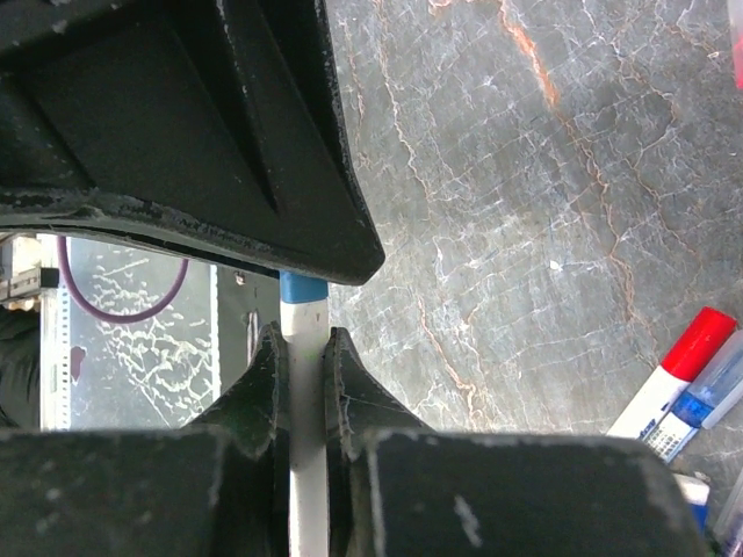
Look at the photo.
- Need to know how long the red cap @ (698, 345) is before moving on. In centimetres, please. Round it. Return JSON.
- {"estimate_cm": 3}
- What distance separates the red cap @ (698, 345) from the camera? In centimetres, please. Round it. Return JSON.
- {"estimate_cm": 20}
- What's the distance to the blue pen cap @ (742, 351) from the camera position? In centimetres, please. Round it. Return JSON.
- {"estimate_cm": 19}
